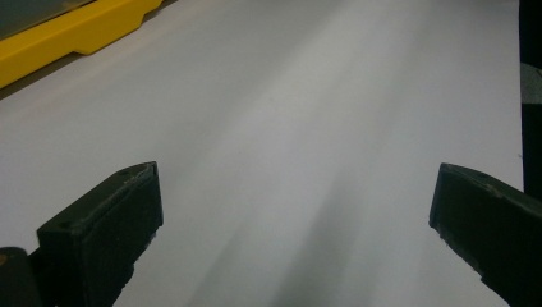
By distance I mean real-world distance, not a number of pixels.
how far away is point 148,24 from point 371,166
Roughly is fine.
approx. 217mm
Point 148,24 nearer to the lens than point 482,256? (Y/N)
N
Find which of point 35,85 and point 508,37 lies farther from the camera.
point 508,37
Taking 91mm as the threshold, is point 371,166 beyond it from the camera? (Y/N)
Y
